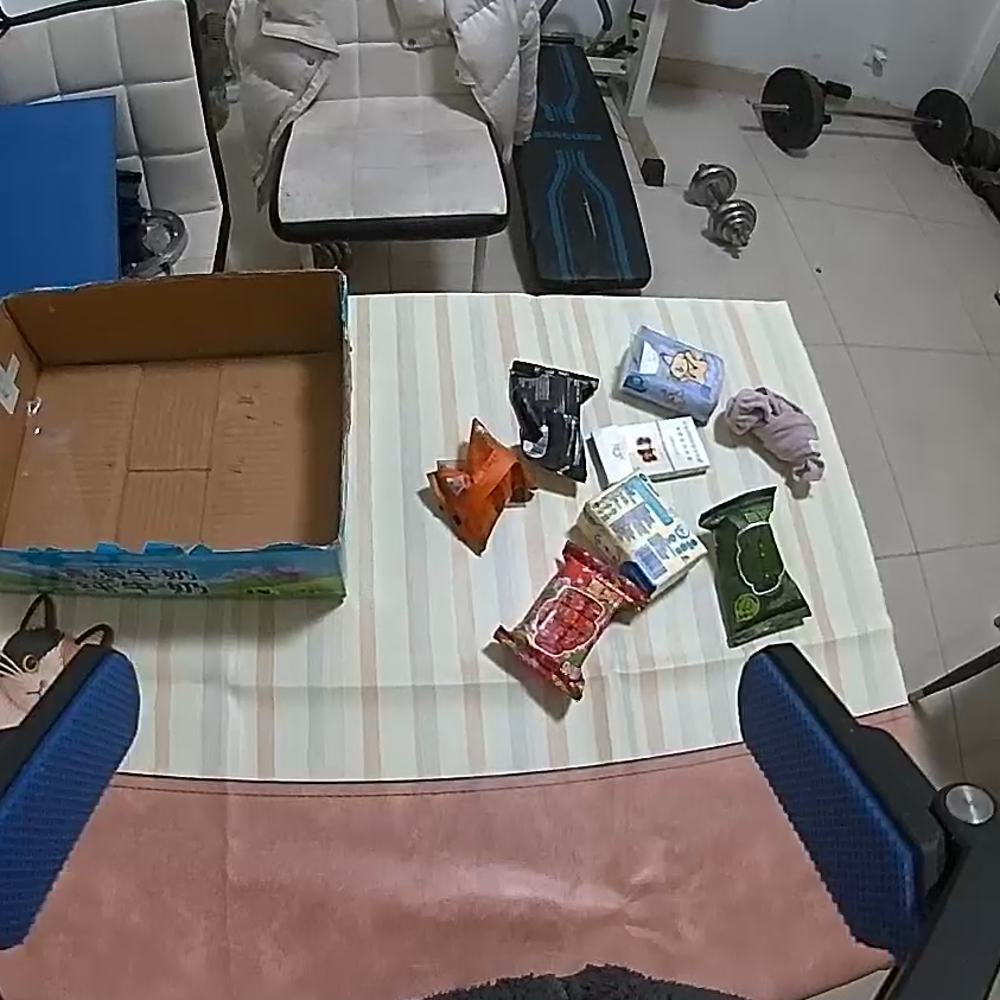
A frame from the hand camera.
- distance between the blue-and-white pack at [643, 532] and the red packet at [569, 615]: 9.0 cm
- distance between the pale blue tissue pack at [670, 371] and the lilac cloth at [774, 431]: 11.5 cm
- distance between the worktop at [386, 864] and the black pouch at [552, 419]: 38.9 cm
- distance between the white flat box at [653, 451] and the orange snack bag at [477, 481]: 17.0 cm
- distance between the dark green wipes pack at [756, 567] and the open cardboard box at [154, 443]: 52.2 cm
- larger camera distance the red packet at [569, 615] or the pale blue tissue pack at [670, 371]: The pale blue tissue pack
